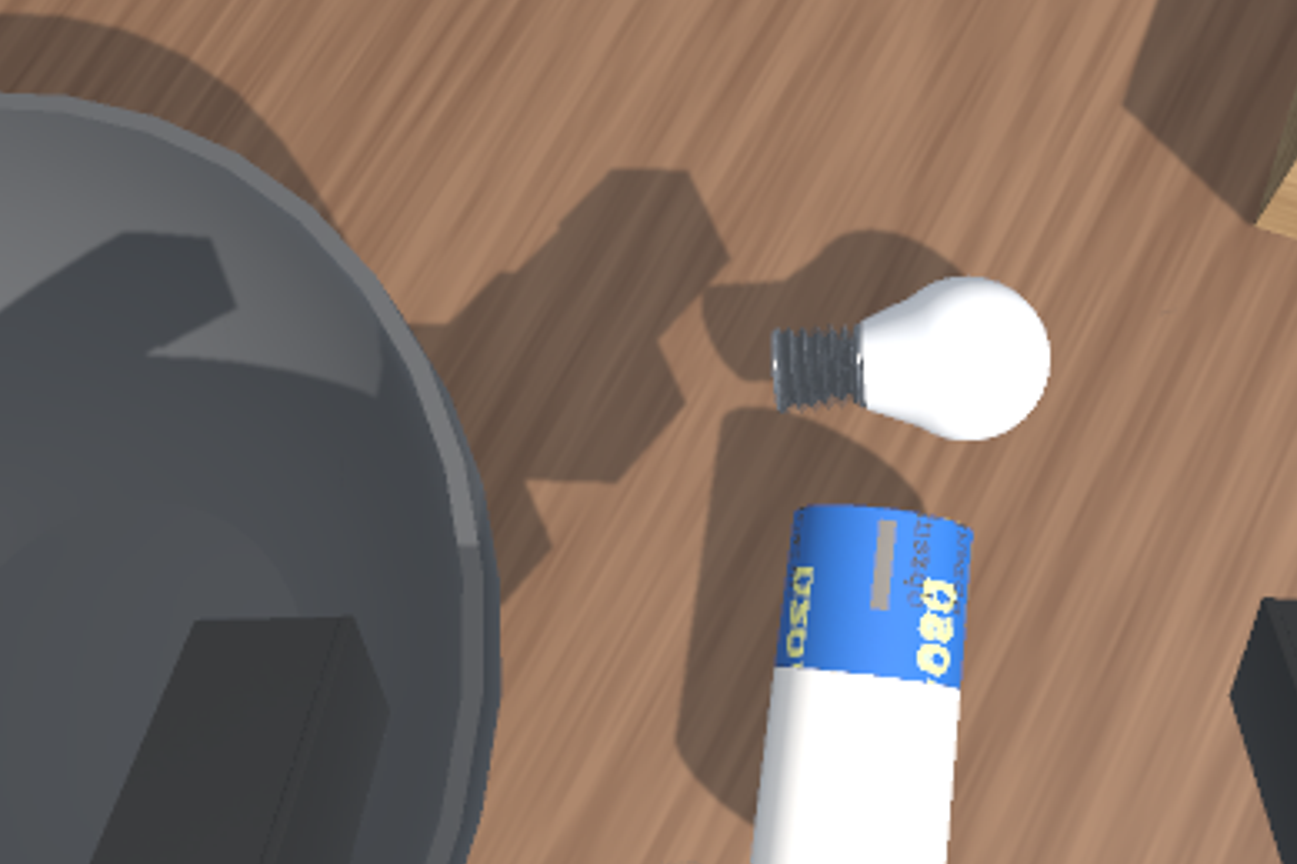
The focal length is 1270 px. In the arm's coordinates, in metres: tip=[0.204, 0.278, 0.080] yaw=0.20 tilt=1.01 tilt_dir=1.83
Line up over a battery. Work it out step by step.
Battery: pixel (865, 702)
Going straight down, the gripper lands at: (856, 688)
Offset right in the image: about 0.002 m
Offset up in the image: about -0.002 m
Image right, in the arm's axes = (cos(yaw), sin(yaw)) = (cos(0.20), sin(0.20)) = (0.980, 0.199)
Image up, in the arm's axes = (-sin(yaw), cos(yaw)) = (-0.199, 0.980)
Move = offset right * image right + offset up * image up = 0.002 * (0.980, 0.199) + (-0.002) * (-0.199, 0.980) = (0.002, -0.002) m
Target = tip + move = (0.204, 0.278) + (0.002, -0.002) = (0.206, 0.276) m
Distance to move = sqrt(0.002^2 + (-0.002)^2) = 0.003 m
Lined up before the move (within 0.02 m)? 0.003 < 0.02, so yes
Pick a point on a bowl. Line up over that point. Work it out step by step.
Bowl: pixel (35, 565)
Going straight down, the gripper lands at: (856, 688)
Offset right in the image: about -0.168 m
Offset up in the image: about 0.029 m
Image right, in the arm's axes = (cos(yaw), sin(yaw)) = (cos(0.20), sin(0.20)) = (0.980, 0.199)
Image up, in the arm's axes = (-sin(yaw), cos(yaw)) = (-0.199, 0.980)
Move = offset right * image right + offset up * image up = -0.168 * (0.980, 0.199) + 0.029 * (-0.199, 0.980) = (-0.170, -0.005) m
Target = tip + move = (0.204, 0.278) + (-0.170, -0.005) = (0.034, 0.273) m
Distance to move = sqrt((-0.170)^2 + (-0.005)^2) = 0.170 m
Lined up before the move (within 0.02 m)? 0.170 >= 0.02, so no
